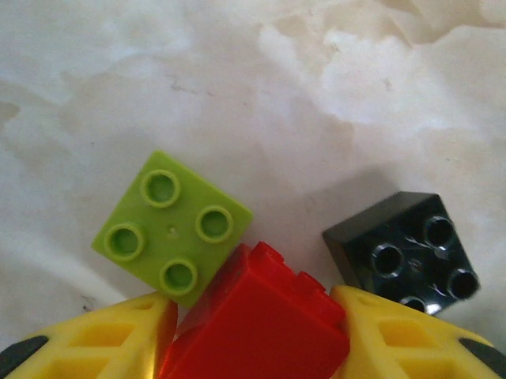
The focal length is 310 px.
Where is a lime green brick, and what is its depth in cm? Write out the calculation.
Pixel: (172, 229)
Edges: (123, 197), (221, 263)
Apparent span = √((221 - 123)² + (263 - 197)²) = 118 px
Actual span ≈ 3.0 cm
Distance from the camera = focal length · actual span / apparent span = 310 · 3.0 / 118 = 7.9 cm
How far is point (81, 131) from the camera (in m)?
0.097
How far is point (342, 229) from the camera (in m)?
0.097
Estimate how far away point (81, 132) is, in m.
0.097
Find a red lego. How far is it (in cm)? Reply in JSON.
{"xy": [266, 321], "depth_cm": 7.0}
